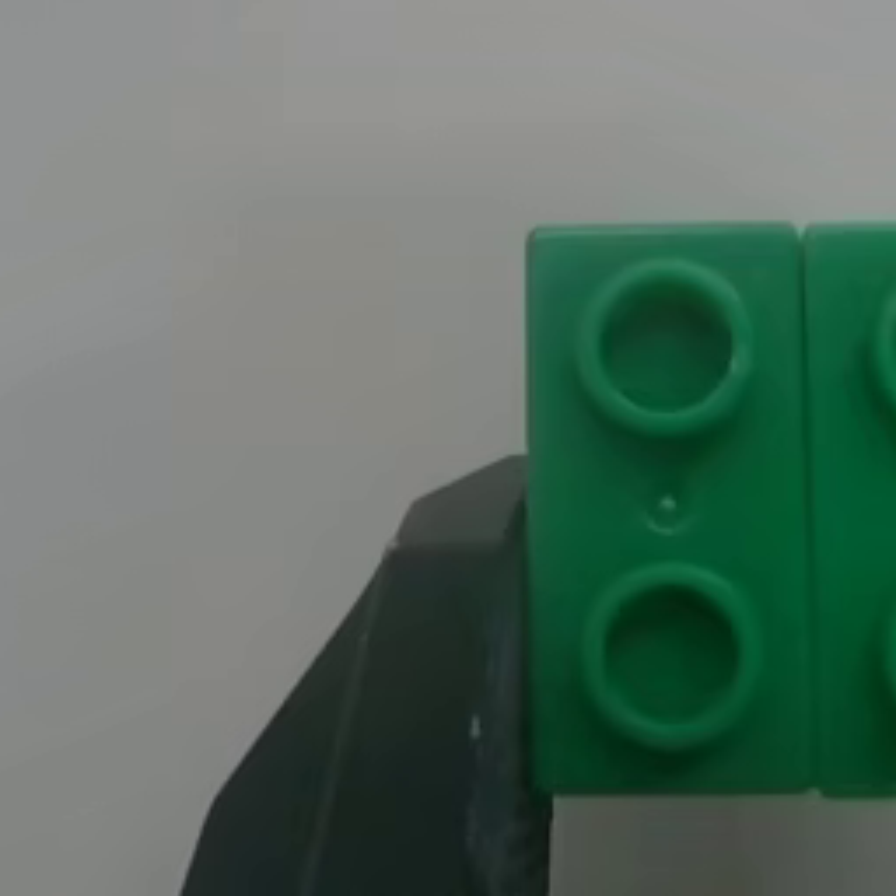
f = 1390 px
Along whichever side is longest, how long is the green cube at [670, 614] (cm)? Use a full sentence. Based on the photo, the length of the green cube at [670, 614] is estimated at 3.2 cm.
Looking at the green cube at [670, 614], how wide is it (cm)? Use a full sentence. Side to side, the width of the green cube at [670, 614] is about 1.6 cm.
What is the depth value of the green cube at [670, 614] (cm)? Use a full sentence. The green cube at [670, 614] has a depth from the camera of 7.8 cm.
